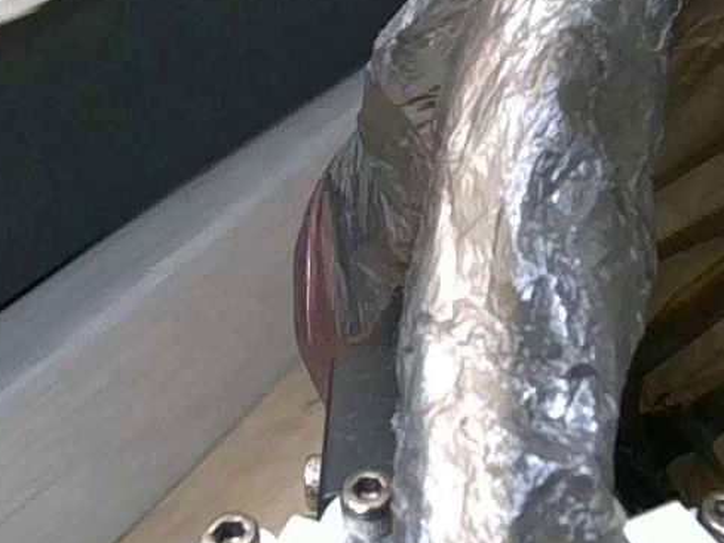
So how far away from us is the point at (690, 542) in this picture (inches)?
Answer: 3.3 inches
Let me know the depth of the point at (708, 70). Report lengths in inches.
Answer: 7.7 inches
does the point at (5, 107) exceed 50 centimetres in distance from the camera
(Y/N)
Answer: N
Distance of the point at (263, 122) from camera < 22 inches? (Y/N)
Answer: Y
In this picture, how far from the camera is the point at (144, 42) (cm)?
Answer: 35.1 centimetres
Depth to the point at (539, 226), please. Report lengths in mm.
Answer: 99 millimetres
